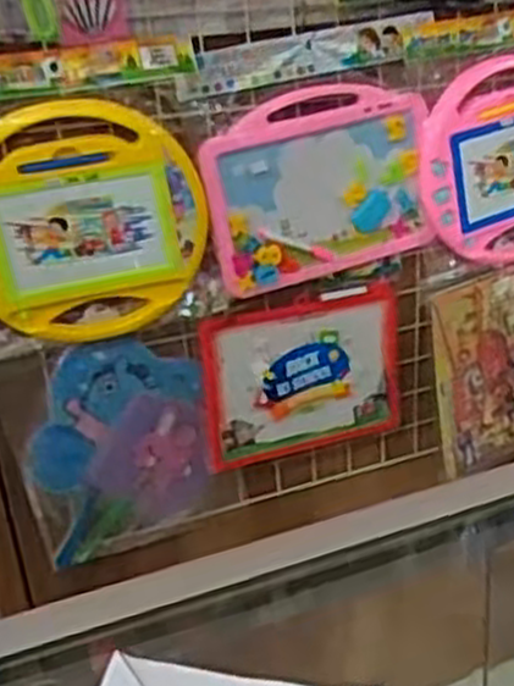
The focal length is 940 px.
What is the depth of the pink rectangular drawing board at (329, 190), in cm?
119.6
